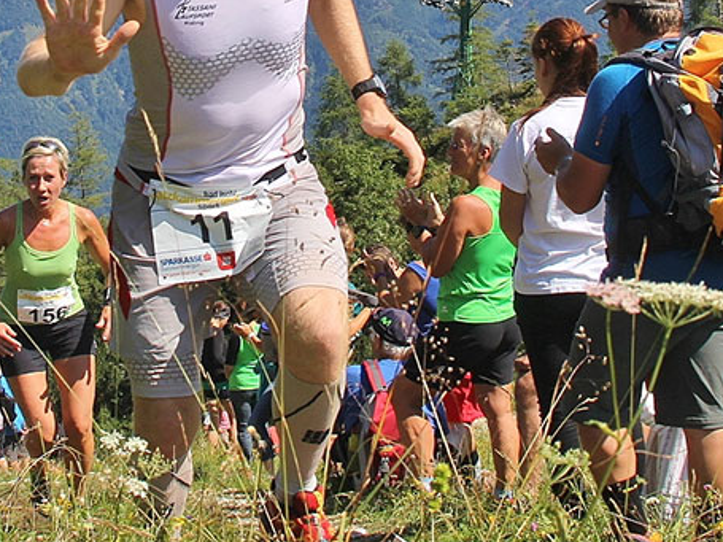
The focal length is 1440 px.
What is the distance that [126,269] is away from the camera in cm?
396

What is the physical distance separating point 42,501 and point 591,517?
1.32m

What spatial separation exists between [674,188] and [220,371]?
6.51 metres

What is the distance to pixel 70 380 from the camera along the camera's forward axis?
7.04 meters

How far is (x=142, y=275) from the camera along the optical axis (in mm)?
3922

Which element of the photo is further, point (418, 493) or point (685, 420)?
point (685, 420)

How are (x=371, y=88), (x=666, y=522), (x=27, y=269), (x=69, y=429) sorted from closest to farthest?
(x=666, y=522)
(x=371, y=88)
(x=69, y=429)
(x=27, y=269)

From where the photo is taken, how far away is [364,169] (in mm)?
57220

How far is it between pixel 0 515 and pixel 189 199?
1130mm

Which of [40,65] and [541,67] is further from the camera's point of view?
[541,67]

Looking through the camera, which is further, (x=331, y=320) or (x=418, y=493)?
(x=331, y=320)

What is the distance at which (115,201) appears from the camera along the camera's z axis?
3.98 meters

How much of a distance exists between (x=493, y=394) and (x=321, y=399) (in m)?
2.40

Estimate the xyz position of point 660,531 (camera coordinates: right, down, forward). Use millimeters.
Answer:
(642, 564, 3306)

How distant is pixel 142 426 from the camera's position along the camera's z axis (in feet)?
13.2

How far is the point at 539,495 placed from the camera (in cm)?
302

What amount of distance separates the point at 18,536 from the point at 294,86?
1676 millimetres

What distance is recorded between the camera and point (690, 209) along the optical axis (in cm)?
405

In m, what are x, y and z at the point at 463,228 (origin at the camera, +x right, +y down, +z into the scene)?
(0.40, -0.18, 5.90)

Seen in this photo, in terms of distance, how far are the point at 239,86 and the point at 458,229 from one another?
78.8 inches

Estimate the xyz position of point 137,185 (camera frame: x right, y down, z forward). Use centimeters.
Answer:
(-63, -24, 400)

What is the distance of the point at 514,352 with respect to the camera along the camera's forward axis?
20.6 ft

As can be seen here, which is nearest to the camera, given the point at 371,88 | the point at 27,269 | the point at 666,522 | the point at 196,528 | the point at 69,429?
the point at 196,528
